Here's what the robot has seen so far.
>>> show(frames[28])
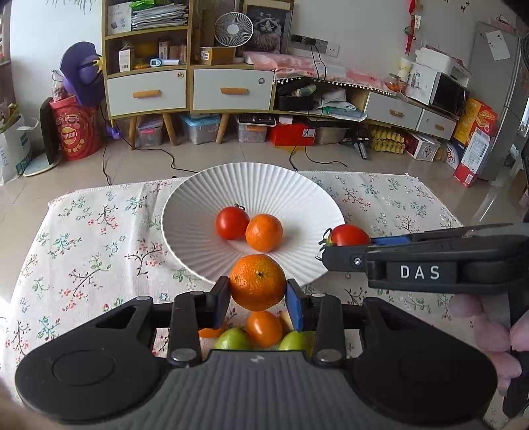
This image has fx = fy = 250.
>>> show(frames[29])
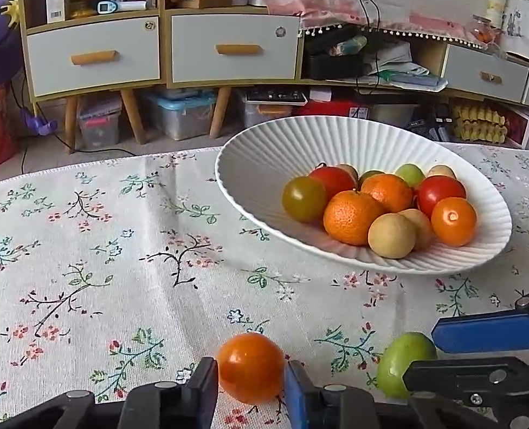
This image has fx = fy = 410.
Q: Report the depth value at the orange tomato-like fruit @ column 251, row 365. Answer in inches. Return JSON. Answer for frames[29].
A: {"value_in": 5.5}
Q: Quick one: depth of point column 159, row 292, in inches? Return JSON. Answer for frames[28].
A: {"value_in": 9.3}
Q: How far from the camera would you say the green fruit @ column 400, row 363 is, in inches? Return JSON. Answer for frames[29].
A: {"value_in": 6.4}
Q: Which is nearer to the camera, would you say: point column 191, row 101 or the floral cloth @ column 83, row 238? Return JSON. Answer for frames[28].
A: {"value": "floral cloth @ column 83, row 238"}
